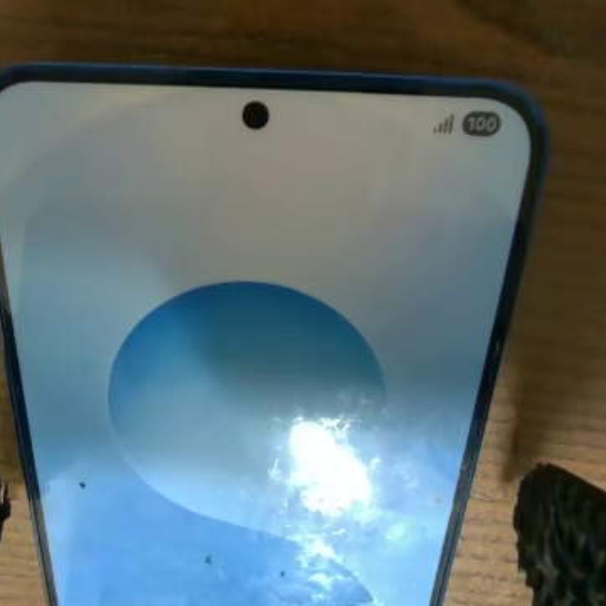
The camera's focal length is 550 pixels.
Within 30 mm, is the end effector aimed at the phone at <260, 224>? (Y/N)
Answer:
N.
